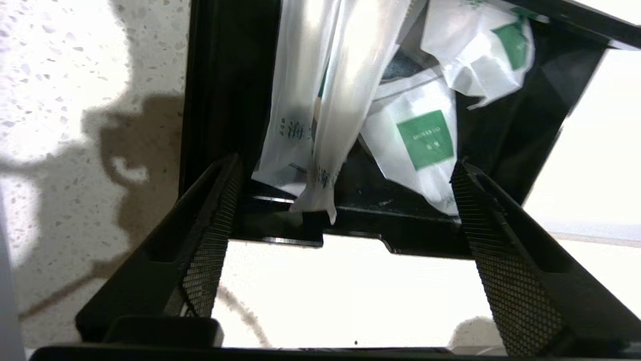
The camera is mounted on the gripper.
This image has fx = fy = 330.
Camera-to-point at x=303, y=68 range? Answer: 17.2 cm
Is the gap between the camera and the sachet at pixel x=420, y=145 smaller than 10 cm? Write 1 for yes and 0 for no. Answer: 0
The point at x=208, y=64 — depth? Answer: 18.2 cm
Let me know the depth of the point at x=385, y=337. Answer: 29.8 cm
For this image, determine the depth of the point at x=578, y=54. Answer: 18.3 cm
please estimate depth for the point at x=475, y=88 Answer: 18.7 cm
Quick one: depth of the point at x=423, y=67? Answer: 19.3 cm
